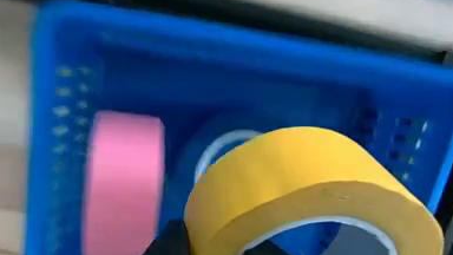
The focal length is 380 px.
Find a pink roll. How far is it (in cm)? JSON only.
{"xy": [122, 187], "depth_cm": 12.8}
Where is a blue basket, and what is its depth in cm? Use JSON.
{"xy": [57, 133], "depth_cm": 13.0}
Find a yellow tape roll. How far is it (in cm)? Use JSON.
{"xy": [309, 193], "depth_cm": 7.8}
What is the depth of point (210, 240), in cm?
8.1
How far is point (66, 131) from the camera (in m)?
0.14
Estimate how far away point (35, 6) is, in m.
0.16
